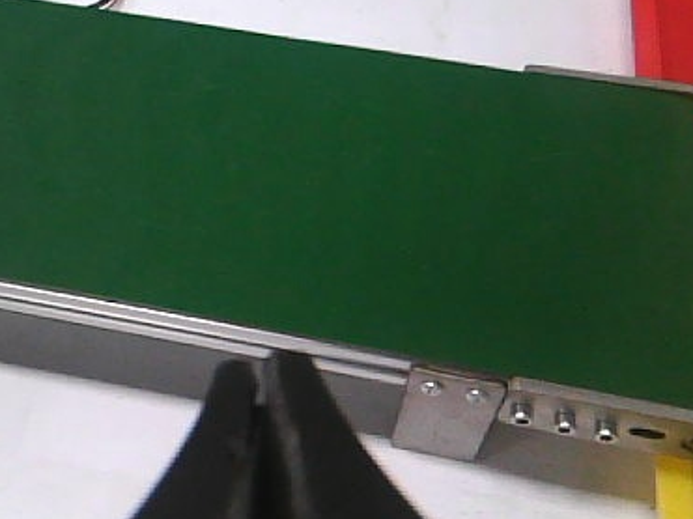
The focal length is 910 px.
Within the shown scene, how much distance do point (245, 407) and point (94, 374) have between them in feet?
0.988

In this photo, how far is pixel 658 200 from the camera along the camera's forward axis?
36.9cm

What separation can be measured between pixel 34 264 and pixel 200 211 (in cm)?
6.5

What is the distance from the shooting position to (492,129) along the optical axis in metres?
0.383

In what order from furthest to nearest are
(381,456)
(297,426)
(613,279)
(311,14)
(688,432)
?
1. (311,14)
2. (381,456)
3. (613,279)
4. (688,432)
5. (297,426)

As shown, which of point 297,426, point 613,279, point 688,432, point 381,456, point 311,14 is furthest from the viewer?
point 311,14

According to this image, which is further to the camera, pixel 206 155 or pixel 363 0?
pixel 363 0

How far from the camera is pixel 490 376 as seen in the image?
0.324m

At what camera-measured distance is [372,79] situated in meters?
0.393

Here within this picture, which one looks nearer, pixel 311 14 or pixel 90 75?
pixel 90 75

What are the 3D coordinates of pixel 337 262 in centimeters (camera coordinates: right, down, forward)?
(-0.4, 0.1, 34.3)

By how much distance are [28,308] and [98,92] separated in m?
0.101

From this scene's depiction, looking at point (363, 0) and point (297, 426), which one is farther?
point (363, 0)

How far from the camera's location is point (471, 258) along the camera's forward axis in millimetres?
349

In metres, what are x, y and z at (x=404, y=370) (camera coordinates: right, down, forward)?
(0.020, 0.039, 0.328)

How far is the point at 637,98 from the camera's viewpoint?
1.301 feet

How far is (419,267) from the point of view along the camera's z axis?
34.5 cm

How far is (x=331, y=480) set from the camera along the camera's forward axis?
0.278 feet

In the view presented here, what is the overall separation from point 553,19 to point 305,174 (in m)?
0.231

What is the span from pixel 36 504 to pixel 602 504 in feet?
0.721

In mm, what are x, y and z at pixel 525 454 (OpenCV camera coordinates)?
(71, 77, 385)

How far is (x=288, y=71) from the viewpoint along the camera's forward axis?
39.2cm

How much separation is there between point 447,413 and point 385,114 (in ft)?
0.406
